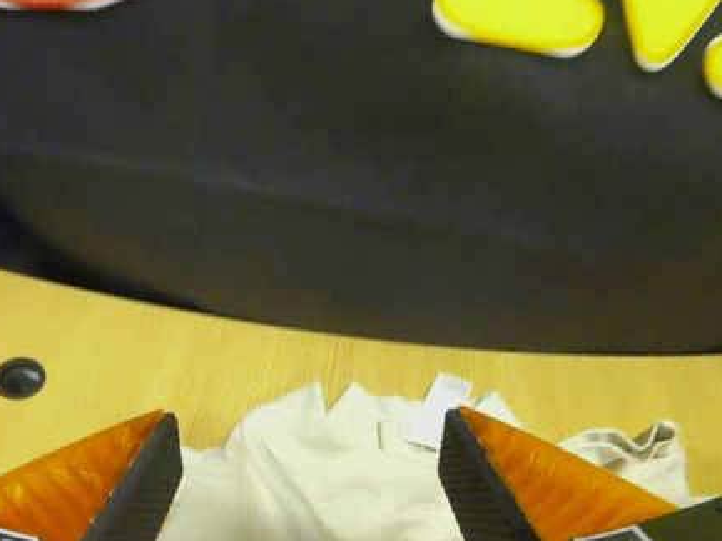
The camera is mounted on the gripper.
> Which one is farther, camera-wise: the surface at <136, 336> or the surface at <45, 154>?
The surface at <136, 336>.
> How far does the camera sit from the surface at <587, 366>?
54.0 cm.
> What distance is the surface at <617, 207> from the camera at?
40.8 cm.
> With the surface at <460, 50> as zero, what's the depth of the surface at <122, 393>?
10.0 cm.
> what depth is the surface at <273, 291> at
49.3 cm.
